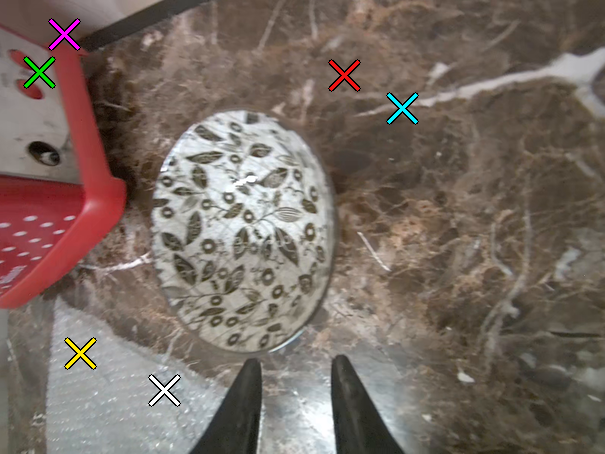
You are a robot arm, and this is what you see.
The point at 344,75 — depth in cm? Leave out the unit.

16.1

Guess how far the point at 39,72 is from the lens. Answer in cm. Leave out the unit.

20.7

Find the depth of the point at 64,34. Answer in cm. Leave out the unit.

29.5

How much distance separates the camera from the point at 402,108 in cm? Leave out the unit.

14.8

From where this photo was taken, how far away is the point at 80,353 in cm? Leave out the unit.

28.4

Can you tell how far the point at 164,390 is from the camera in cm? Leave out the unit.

23.2

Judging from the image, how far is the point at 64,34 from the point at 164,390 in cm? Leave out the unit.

39.5

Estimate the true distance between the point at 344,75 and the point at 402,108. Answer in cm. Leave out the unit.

4.3

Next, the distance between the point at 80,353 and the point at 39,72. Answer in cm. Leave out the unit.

27.0

